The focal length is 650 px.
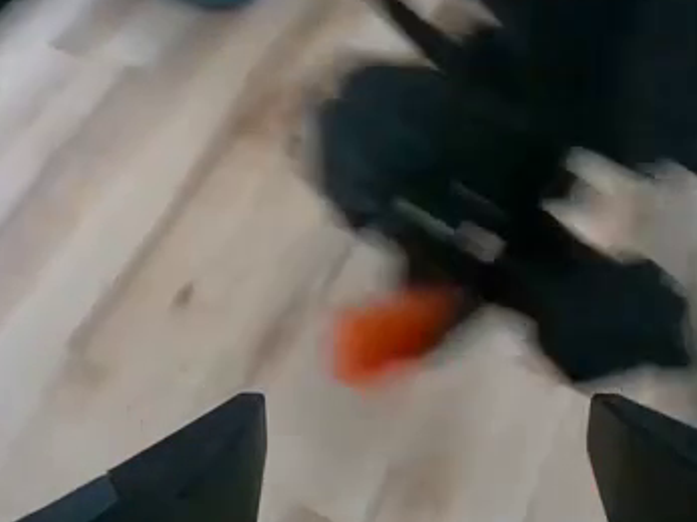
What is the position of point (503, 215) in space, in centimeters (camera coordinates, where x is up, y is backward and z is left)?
(1.5, -22.3, -5.3)

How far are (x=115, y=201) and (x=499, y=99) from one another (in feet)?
1.146

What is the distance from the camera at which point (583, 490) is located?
0.385 m

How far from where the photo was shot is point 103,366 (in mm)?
420

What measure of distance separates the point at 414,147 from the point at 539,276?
68 mm

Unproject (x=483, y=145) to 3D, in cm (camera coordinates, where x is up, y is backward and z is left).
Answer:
(3.6, -20.7, -4.3)

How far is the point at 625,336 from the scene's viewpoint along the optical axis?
204 millimetres

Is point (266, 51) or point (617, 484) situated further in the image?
point (266, 51)

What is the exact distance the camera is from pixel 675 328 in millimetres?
208

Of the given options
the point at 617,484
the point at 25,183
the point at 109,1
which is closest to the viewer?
the point at 617,484

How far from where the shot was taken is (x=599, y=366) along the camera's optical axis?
209mm

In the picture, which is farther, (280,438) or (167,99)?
(167,99)

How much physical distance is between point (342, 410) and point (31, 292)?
0.226 meters

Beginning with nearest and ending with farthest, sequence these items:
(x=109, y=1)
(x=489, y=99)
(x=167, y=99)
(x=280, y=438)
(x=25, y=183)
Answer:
(x=489, y=99) < (x=280, y=438) < (x=25, y=183) < (x=167, y=99) < (x=109, y=1)

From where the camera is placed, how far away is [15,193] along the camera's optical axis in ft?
1.584

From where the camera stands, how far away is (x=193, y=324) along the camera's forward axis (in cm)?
43.6

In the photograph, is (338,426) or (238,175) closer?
(338,426)

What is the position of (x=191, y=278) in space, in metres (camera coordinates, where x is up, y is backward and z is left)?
(-0.012, -0.452, 0.107)

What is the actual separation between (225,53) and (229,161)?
11.0cm

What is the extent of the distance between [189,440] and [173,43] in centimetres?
52.6

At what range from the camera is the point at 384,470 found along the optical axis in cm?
39.1

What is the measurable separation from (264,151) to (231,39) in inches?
4.70

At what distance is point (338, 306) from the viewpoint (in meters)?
0.443
